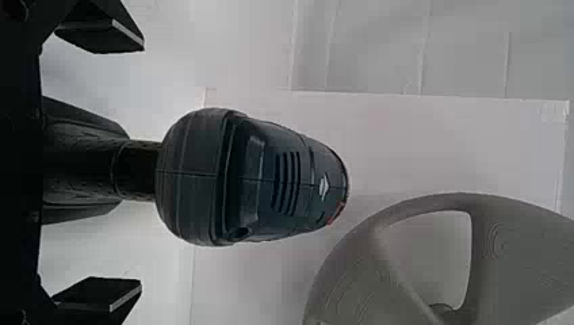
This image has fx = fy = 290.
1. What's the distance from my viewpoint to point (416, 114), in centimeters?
32.8 cm
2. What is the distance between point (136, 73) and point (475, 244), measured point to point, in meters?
0.317 m
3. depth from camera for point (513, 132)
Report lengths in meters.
0.310 m
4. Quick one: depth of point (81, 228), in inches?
8.6 in
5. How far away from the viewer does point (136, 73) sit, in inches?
9.8 in
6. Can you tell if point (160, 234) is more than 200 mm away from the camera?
yep
